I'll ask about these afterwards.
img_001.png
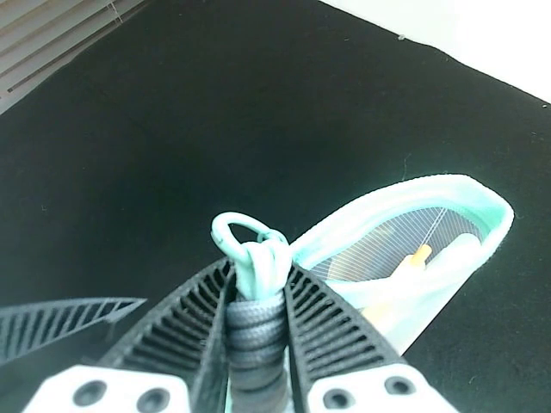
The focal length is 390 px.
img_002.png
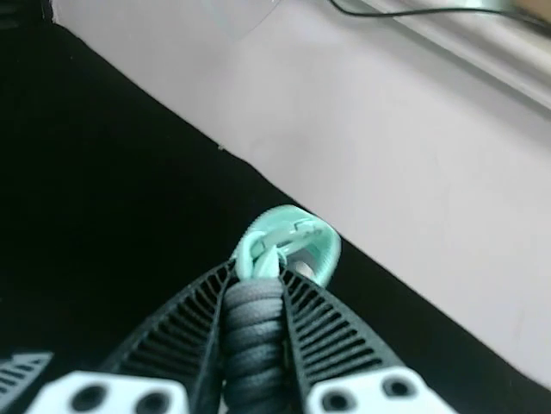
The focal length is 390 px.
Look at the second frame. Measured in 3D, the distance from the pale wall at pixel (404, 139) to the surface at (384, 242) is 13.7 centimeters.
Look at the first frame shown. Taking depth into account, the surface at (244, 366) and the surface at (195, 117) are 42.0 centimeters apart.
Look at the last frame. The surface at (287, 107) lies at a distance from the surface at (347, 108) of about 7.4 centimeters.
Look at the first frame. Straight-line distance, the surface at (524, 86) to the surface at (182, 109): 40.9 centimeters.
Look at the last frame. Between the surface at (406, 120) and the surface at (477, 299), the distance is 22.9 centimeters.
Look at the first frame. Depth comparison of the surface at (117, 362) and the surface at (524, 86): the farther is the surface at (524, 86).
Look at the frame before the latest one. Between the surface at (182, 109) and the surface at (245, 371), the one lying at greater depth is the surface at (182, 109).
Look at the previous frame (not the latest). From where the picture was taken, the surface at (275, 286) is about 10.9 centimeters away.
